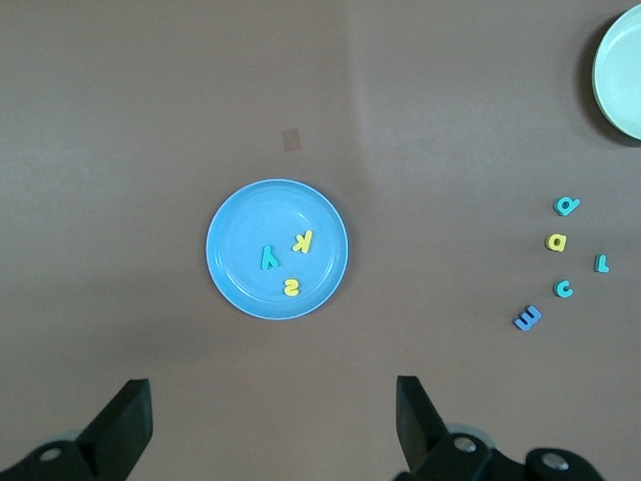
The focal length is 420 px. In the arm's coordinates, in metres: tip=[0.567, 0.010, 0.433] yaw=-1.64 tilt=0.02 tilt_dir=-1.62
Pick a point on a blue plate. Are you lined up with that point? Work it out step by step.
Blue plate: pixel (275, 269)
Going straight down, the gripper lands at: (289, 245)
Error right in the picture: about -0.022 m
Error up in the picture: about -0.035 m
Picture right, in the arm's axes = (cos(yaw), sin(yaw)) = (cos(-1.64), sin(-1.64)) = (-0.069, -0.998)
Picture up, in the arm's axes = (-sin(yaw), cos(yaw)) = (0.998, -0.069)
Move = error right * picture right + error up * picture up = -0.022 * (-0.069, -0.998) + (-0.035) * (0.998, -0.069) = (-0.033, 0.024) m
Target = tip + move = (0.567, 0.010) + (-0.033, 0.024) = (0.534, 0.034) m
Distance to move = sqrt((-0.033)^2 + 0.024^2) = 0.041 m
Lined up (within 0.02 m)? 0.041 >= 0.02, so no
